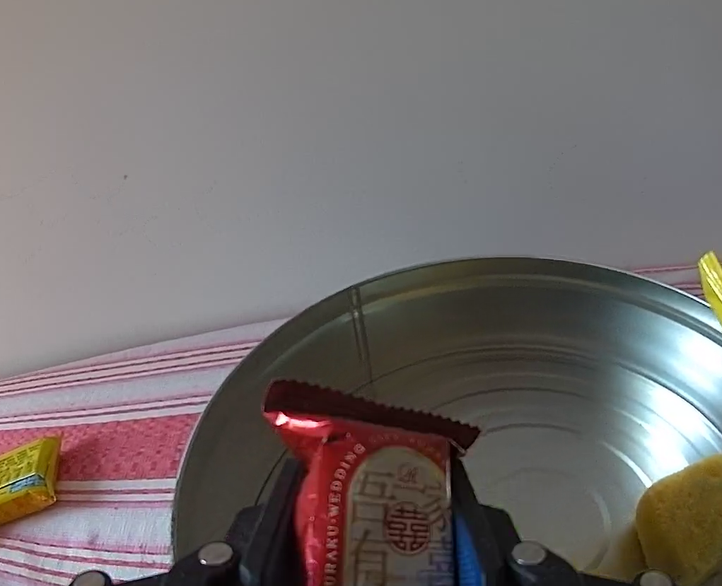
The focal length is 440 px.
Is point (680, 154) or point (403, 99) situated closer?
point (403, 99)

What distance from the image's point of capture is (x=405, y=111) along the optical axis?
0.283m

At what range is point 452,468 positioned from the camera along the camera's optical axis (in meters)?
0.097

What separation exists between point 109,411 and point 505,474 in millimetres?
256

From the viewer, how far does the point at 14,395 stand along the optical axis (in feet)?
0.949

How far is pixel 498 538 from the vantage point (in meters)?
0.076

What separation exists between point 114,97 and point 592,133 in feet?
1.181

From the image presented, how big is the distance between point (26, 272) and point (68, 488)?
20.2 cm

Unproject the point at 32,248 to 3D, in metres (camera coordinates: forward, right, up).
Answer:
(0.285, -0.273, 0.050)

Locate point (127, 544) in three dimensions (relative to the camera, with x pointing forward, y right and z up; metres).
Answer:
(0.163, -0.117, -0.118)

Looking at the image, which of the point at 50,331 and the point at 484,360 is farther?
the point at 50,331

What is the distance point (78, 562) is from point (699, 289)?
511mm

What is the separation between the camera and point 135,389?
0.908 feet

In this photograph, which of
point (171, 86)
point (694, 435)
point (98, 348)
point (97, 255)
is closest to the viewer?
point (694, 435)

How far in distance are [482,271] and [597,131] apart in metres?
0.186

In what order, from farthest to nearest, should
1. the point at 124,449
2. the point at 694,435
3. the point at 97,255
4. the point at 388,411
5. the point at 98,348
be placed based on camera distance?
1. the point at 98,348
2. the point at 97,255
3. the point at 124,449
4. the point at 694,435
5. the point at 388,411

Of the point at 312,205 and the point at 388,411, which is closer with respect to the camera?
the point at 388,411

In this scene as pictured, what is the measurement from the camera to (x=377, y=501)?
0.260 ft

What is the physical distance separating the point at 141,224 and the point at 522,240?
11.80 inches

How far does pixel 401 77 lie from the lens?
0.272 m

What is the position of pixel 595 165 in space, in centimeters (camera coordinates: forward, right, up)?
(31.2, 19.1, 11.4)

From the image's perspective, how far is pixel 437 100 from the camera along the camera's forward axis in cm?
28.1

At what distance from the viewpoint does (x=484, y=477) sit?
0.180 metres
